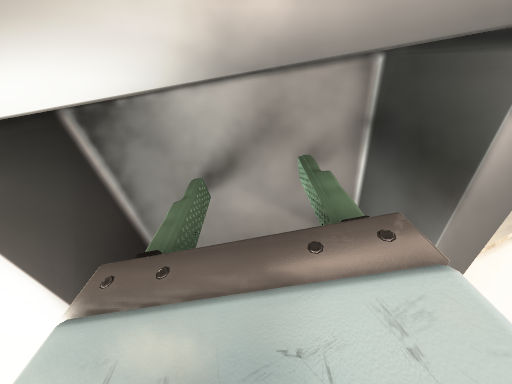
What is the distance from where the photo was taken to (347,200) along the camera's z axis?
0.090 metres

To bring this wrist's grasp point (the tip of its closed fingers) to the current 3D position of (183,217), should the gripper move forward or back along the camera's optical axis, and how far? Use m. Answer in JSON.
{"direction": "back", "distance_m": 0.042}

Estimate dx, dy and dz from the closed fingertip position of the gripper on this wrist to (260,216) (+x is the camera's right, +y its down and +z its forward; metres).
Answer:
(0.008, 0.035, 0.032)

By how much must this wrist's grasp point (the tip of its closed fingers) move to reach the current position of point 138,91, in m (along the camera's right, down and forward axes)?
(-0.031, -0.018, -0.096)

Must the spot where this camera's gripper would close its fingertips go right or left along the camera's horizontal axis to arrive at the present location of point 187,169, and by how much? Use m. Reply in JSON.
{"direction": "left", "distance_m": 0.052}

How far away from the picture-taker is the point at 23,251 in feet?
0.335

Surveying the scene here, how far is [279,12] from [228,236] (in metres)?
0.179

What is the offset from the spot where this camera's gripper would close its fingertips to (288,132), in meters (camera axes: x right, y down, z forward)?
(0.027, -0.032, -0.012)

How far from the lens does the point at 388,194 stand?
0.129 m

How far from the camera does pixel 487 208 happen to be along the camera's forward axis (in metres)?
0.083

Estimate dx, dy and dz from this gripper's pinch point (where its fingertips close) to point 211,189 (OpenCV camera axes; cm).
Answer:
(-3.5, 0.9, 1.4)

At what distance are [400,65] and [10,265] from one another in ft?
0.755

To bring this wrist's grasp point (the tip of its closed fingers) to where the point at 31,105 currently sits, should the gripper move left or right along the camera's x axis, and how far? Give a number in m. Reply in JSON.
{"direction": "left", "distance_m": 0.064}

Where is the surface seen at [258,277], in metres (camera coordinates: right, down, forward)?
(0.001, 0.024, 0.054)

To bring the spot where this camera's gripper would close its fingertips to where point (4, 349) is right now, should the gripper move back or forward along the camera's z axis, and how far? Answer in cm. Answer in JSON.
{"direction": "forward", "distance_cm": 100.3}

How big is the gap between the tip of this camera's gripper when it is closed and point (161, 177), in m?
0.075

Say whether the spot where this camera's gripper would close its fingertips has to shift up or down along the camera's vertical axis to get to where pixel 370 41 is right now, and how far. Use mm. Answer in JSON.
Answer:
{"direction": "up", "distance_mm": 29}

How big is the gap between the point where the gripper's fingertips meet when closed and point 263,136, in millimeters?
33

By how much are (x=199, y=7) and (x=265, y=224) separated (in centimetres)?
16.5

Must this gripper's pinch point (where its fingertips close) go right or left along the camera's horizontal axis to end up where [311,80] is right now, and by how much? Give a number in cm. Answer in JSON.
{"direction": "right", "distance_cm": 3.9}
